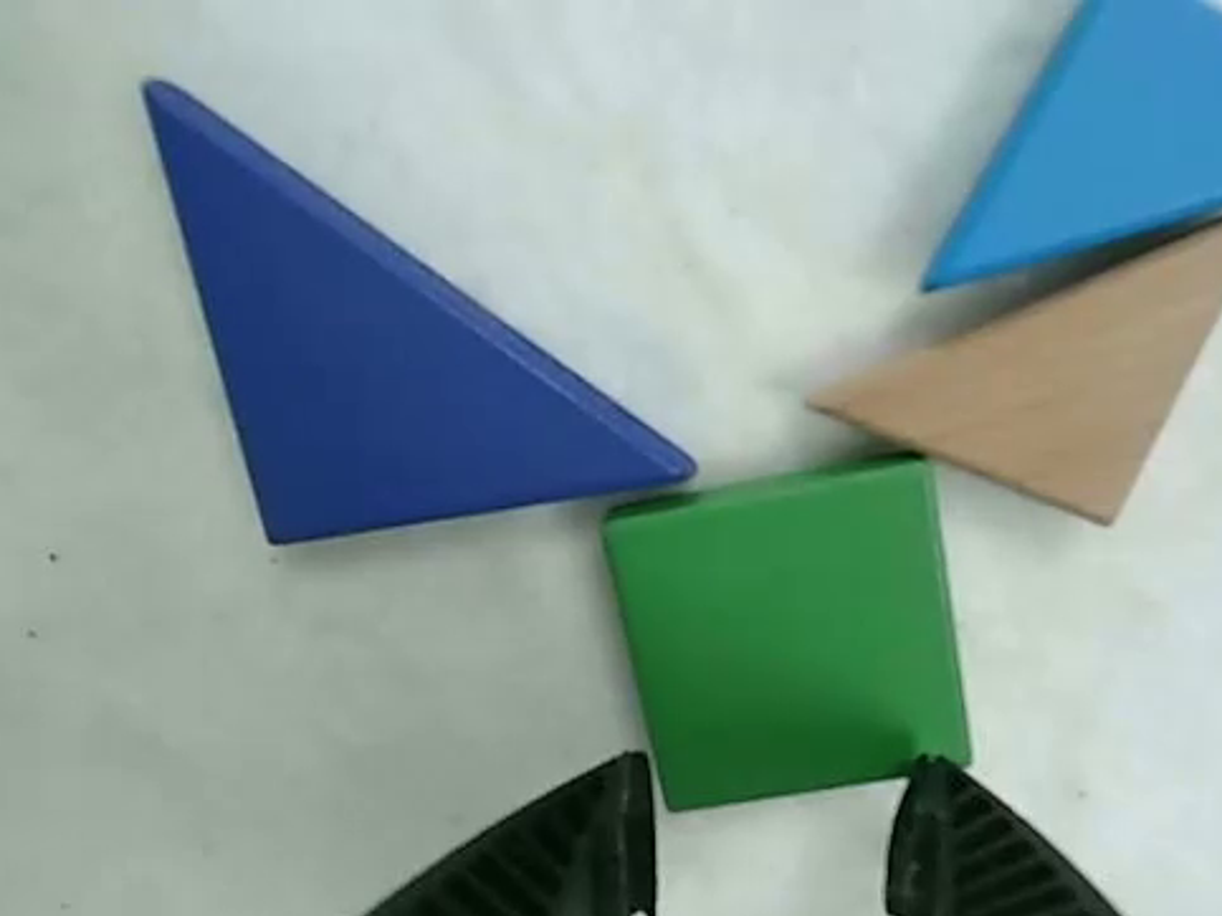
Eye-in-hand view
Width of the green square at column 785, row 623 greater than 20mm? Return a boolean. true
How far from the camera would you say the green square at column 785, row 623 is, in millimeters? Depth: 122mm.
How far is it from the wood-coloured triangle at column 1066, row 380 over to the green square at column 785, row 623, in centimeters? Around 3.7cm.
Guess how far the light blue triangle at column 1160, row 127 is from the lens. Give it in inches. The light blue triangle at column 1160, row 127 sits about 4.1in away.
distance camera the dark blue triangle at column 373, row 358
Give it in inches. 4.6in.
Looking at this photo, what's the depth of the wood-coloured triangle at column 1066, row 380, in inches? 4.4in, roughly.
